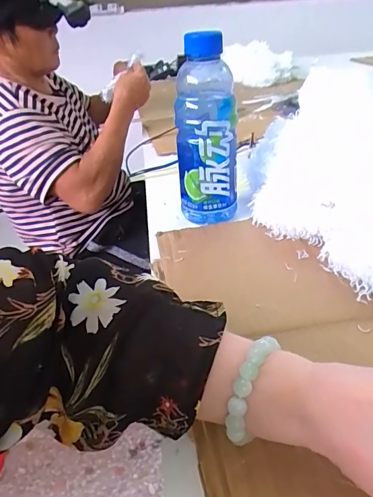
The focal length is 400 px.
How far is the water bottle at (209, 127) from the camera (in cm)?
45.9
